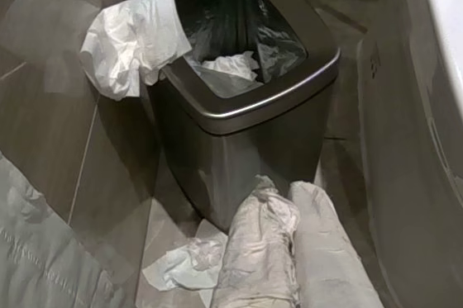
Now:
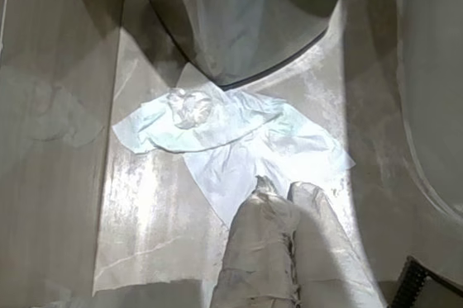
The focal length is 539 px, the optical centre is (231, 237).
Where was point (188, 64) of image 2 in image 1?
[204, 220]
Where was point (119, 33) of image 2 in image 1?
[151, 201]
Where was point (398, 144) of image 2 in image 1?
[376, 280]
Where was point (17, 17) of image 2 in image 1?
[89, 170]
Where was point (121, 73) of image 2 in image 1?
[151, 231]
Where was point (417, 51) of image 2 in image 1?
[382, 207]
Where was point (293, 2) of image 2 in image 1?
[280, 166]
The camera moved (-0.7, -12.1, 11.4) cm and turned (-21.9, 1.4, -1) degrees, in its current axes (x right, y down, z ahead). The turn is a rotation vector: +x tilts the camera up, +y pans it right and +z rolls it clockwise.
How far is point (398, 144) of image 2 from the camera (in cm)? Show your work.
In image 1: (376, 280)
Lens distortion: small
Without the rotation = (376, 280) rotated by (21.9, -1.4, 1) degrees = (369, 72)
Parallax in y = 72 - 144 = -72 px
Pixels from centre = 72 - 237 = -165 px
Depth = (focal length * move down - pixels from centre * move ahead) / parallax = (539 * (-12.1) - (-165) * 11.4) / (-72) = (-6521.9 - (-1881)) / (-72) = -4640.9 / (-72) = 64.5 cm
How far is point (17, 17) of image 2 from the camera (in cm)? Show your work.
In image 1: (89, 170)
Lens distortion: small
Without the rotation = (89, 170) rotated by (21.9, -1.4, 1) degrees = (58, -66)
Parallax in y = -66 - 17 = -83 px
Pixels from centre = -66 - 237 = -303 px
Depth = (focal length * move down - pixels from centre * move ahead) / parallax = (539 * (-12.1) - (-303) * 11.4) / (-83) = (-6521.9 - (-3454.2)) / (-83) = -3067.7 / (-83) = 37.0 cm
